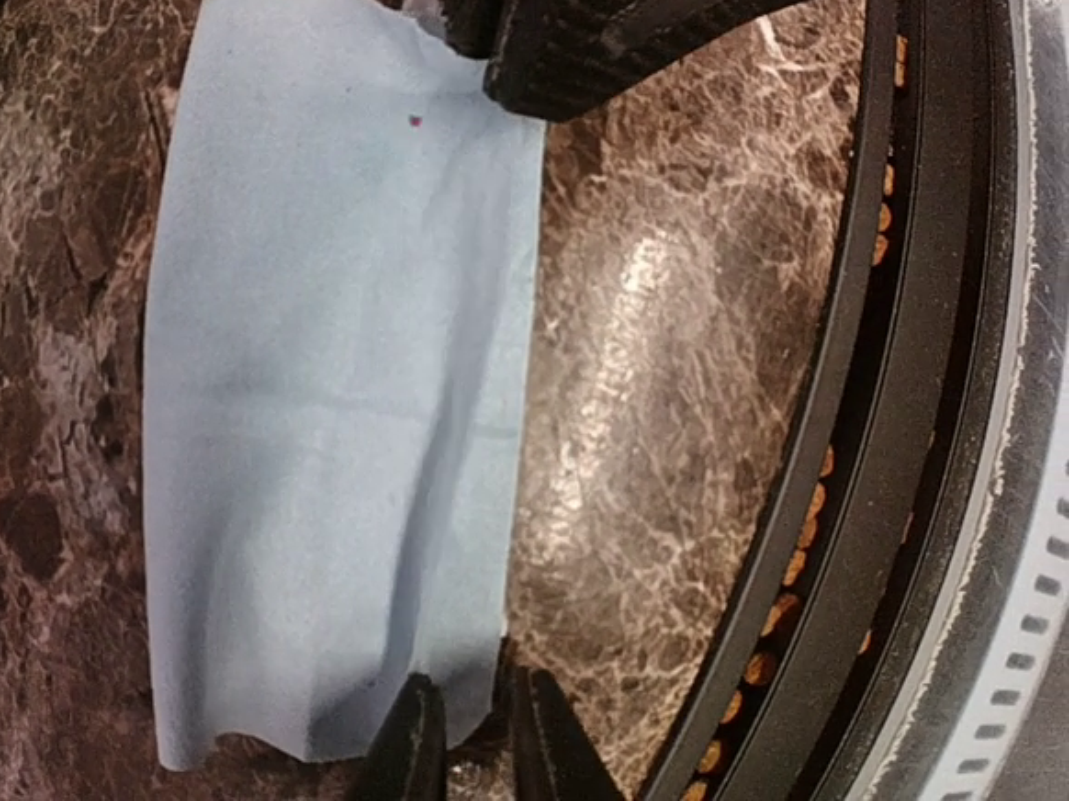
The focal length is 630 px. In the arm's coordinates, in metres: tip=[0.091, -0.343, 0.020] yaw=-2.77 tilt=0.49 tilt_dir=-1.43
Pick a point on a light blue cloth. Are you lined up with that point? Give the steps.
Light blue cloth: at (340, 300)
Spot straight below the gripper: (473, 672)
Error right in the image ≈ -0.021 m
Error up in the image ≈ 0.064 m
Image right, in the arm's axes = (cos(yaw), sin(yaw)) = (cos(-2.77), sin(-2.77)) = (-0.932, -0.363)
Image up, in the arm's axes = (-sin(yaw), cos(yaw)) = (0.363, -0.932)
Move = error right × image right + error up × image up = -0.021 × (-0.932, -0.363) + 0.064 × (0.363, -0.932) = (0.043, -0.052) m
Goal = tip + move = (0.091, -0.343) + (0.043, -0.052) = (0.134, -0.395) m
Distance to move = √(0.043² + (-0.052)²) = 0.067 m
Lined up (within 0.02 m)? 0.067 ≥ 0.02, so no
